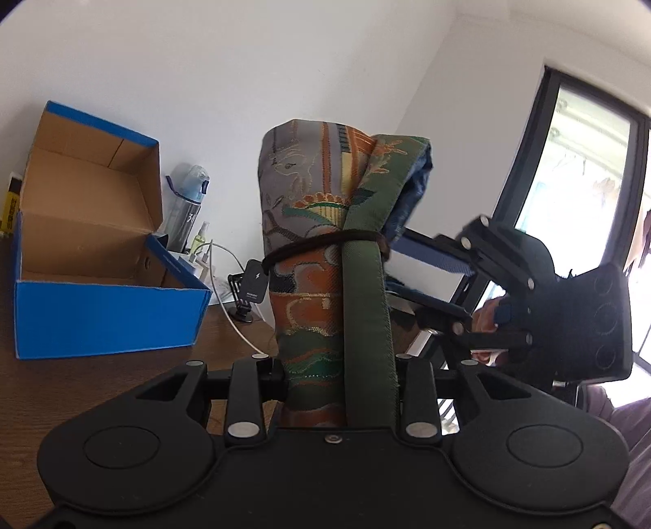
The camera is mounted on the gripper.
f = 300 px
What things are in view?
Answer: A rolled patterned cloth with a dark band, an open blue box, a clear bottle, a white cable, a small black device on a stand, black gripper parts and a window.
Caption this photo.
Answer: Rolled patterned fabric held by a black gripper
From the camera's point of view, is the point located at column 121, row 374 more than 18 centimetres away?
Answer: Yep
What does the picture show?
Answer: A black gripper holds a banded roll of colorful patterned fabric upright near a wooden surface with an open blue cardboard box, while another black device is seen by a window on the right.
